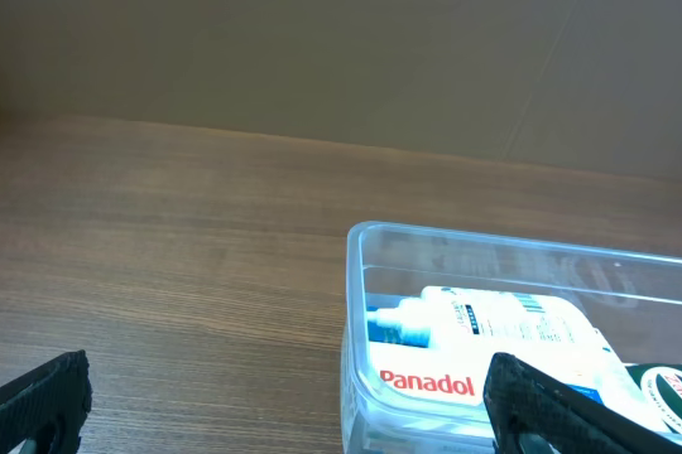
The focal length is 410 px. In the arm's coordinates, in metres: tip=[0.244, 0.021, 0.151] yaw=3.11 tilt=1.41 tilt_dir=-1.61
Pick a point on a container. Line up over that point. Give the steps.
Container: at (615, 294)
Spot straight below the gripper: below the image
Error right in the image ≈ 0.244 m
Error up in the image ≈ 0.156 m
Image right, in the arm's axes = (cos(yaw), sin(yaw)) = (cos(3.11), sin(3.11)) = (-1.000, 0.032)
Image up, in the arm's axes = (-sin(yaw), cos(yaw)) = (-0.032, -1.000)
Move = error right · image right + error up · image up = 0.244 · (-1.000, 0.032) + 0.156 · (-0.032, -1.000) = (-0.249, -0.148) m
New position = tip + move = (0.244, 0.021) + (-0.249, -0.148) = (-0.005, -0.127) m
Distance to move = √((-0.249)² + (-0.148)²) = 0.290 m
Lined up already (within 0.02 m)? 0.290 ≥ 0.02, so no
